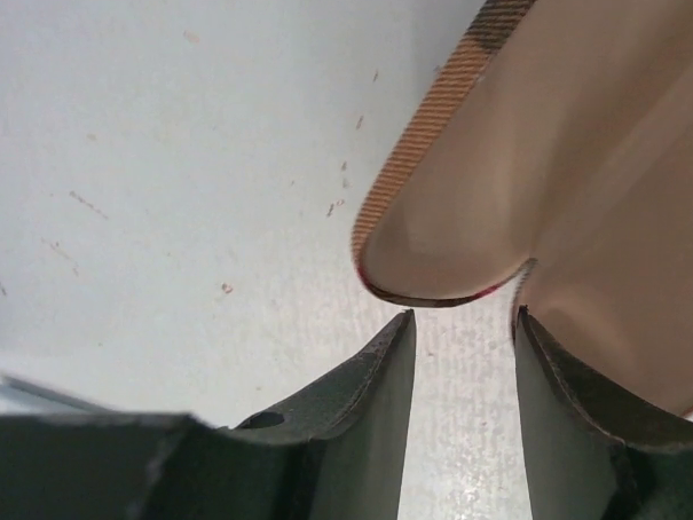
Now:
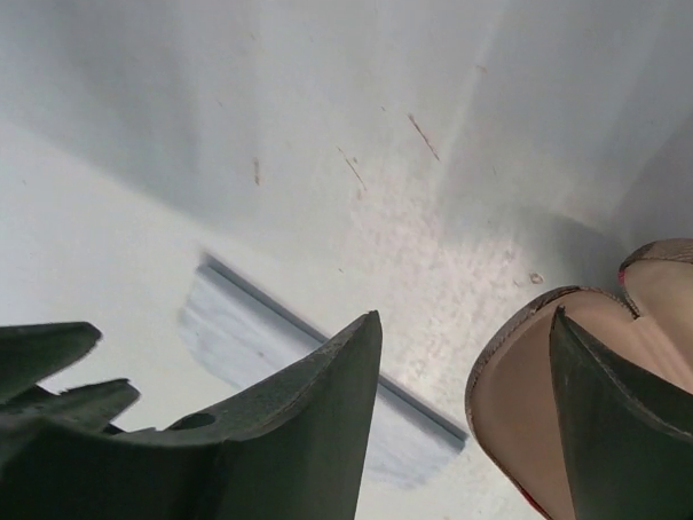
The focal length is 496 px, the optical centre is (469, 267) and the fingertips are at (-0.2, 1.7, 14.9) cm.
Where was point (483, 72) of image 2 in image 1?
[95, 139]
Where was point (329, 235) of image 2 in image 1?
[75, 317]
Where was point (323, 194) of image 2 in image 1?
[52, 282]
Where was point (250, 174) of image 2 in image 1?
out of view
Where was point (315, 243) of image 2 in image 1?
[70, 328]
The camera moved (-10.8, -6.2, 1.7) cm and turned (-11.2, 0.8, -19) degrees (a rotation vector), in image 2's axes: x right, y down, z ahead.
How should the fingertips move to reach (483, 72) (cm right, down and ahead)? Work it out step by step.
Match in image 1: (95, 139)
Lens distortion: small
With the camera's turn undone = (95, 139) rotated by (11.2, -0.8, 19) degrees = (132, -106)
Disparity in x = 132 - 483 = -351 px
Pixels from centre = 132 - 469 = -337 px
Depth = (focal length · move right - pixels from centre · move ahead) / disparity = (496 · (-10.8) - (-337) · 1.7) / (-351) = (-5356.8 - (-572.9)) / (-351) = -4783.9 / (-351) = 13.6 cm
Right of the camera = (x - centre x) · depth / focal length = (483 - 469) · 13.6 / 496 = 0.4 cm
Down from the camera = (y - centre y) · depth / focal length = (72 - 267) · 13.6 / 496 = -5.3 cm
From the fingertips = (right, down, depth) - fingertips = (0.4, -5.3, 13.6) - (-0.2, 1.7, 14.9) = (0.6, -7.0, -1.3) cm
Between the fingers? no
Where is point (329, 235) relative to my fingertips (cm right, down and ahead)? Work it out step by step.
Match in image 1: (75, 317)
Lens distortion: small
With the camera's turn undone = (75, 317) rotated by (11.2, -0.8, 19) degrees = (75, 84)
Disparity in x = 75 - 329 = -254 px
Pixels from centre = 75 - 469 = -394 px
Depth = (focal length · move right - pixels from centre · move ahead) / disparity = (496 · (-10.8) - (-394) · 1.7) / (-254) = (-5356.8 - (-669.8)) / (-254) = -4687 / (-254) = 18.5 cm
Right of the camera = (x - centre x) · depth / focal length = (329 - 469) · 18.5 / 496 = -5.2 cm
Down from the camera = (y - centre y) · depth / focal length = (235 - 267) · 18.5 / 496 = -1.2 cm
From the fingertips = (right, down, depth) - fingertips = (-5.2, -1.2, 18.5) - (-0.2, 1.7, 14.9) = (-5.0, -2.9, 3.6) cm
Between the fingers? no
